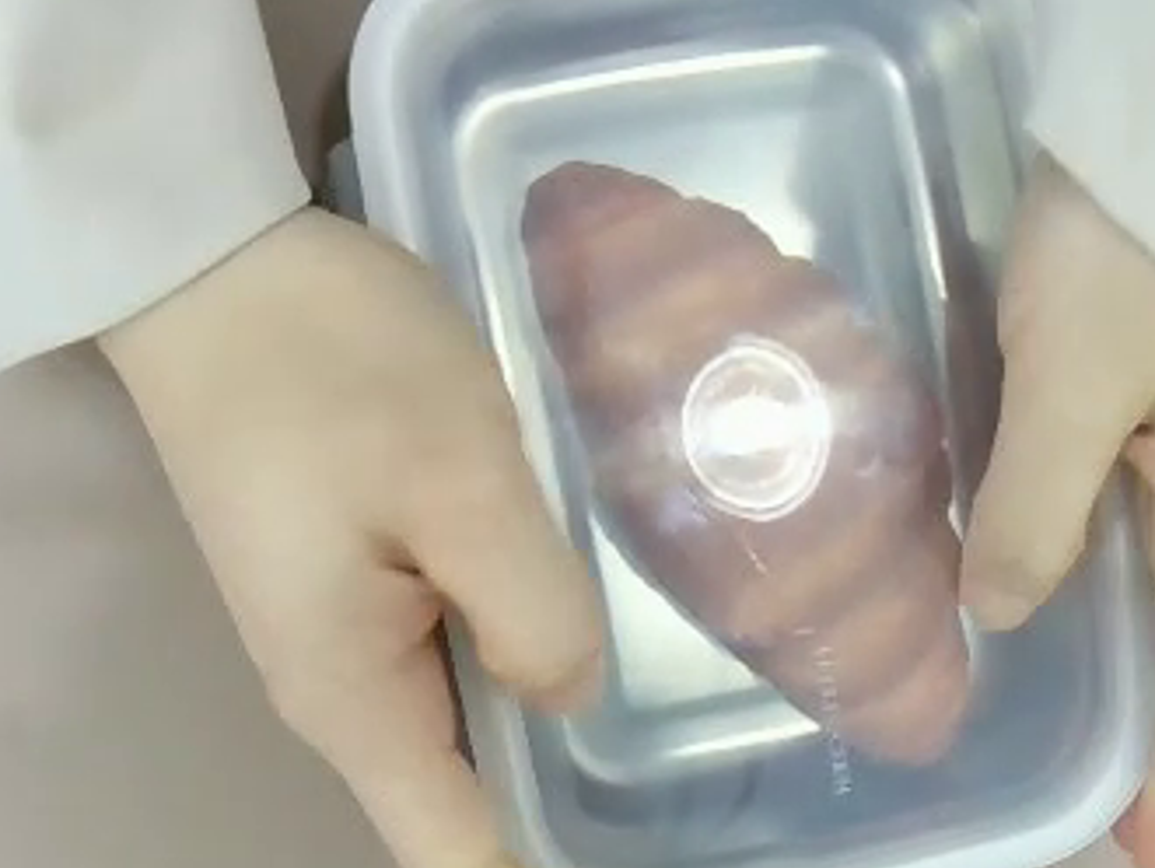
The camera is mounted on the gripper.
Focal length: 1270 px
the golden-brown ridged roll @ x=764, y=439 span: 12.8 cm
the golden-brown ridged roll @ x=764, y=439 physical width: 6.7 cm
